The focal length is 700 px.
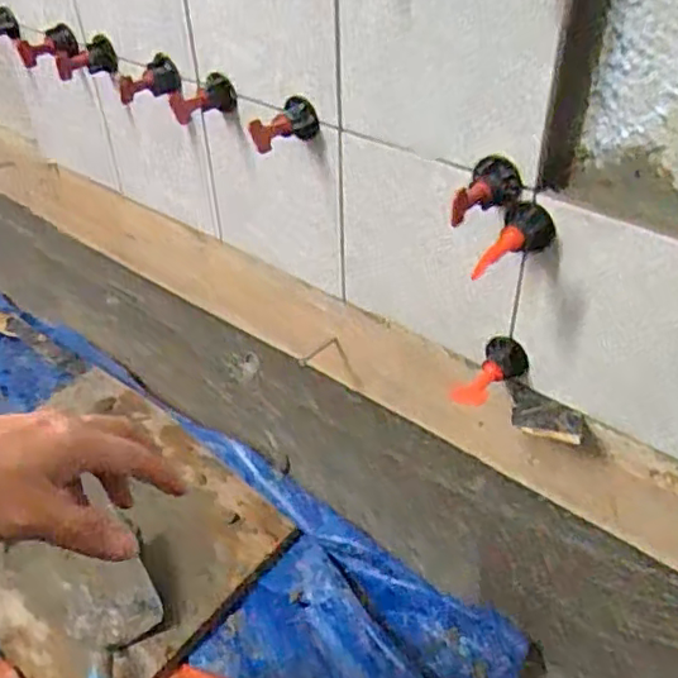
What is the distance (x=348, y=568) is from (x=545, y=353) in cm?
43.0

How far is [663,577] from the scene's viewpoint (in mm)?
548

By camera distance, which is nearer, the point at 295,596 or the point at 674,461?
the point at 674,461

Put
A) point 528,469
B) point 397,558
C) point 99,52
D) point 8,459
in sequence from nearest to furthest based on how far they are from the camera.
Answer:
point 8,459
point 528,469
point 99,52
point 397,558

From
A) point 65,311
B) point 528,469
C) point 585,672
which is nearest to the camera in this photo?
point 528,469

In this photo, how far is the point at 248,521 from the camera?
2.807 ft

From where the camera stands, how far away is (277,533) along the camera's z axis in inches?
33.25

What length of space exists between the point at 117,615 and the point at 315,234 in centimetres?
46.8

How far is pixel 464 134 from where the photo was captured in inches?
17.84

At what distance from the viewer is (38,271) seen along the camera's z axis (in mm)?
1133

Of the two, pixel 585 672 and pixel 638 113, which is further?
pixel 585 672

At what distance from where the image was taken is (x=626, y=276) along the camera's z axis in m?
0.414

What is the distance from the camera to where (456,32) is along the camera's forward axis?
16.39 inches

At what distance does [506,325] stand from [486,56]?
181mm

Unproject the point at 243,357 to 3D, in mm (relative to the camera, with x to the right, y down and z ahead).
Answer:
(-109, 21, 806)

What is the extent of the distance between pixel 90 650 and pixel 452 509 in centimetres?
40.4

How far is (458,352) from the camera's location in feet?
1.798

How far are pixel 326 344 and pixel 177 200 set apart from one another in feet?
0.725

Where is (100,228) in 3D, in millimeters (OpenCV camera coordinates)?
(-275, -128, 814)

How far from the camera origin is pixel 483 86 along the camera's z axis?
1.403 feet

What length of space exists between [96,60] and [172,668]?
0.608m

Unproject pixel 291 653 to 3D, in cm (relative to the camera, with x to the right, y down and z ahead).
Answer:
(-5.0, 33.2, 74.4)

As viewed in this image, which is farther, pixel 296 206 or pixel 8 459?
pixel 296 206
